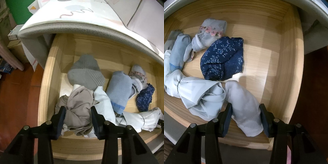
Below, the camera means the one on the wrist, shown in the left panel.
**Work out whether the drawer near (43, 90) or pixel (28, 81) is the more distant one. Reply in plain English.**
Seen from the camera, of the drawer near (43, 90) and pixel (28, 81) the further one is pixel (28, 81).

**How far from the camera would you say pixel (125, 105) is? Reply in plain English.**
The distance from the camera to pixel (125, 105) is 15.3 centimeters.

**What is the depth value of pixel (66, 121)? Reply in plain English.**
The distance between the lens and pixel (66, 121) is 10.2 centimeters.

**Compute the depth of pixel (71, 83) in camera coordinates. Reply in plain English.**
From the viewpoint of this photo, pixel (71, 83) is 17.2 centimeters away.

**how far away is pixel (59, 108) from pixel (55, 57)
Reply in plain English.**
The real-world distance between pixel (55, 57) and pixel (59, 108) is approximately 9.7 centimeters.

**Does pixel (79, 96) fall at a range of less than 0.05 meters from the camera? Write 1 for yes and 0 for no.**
0

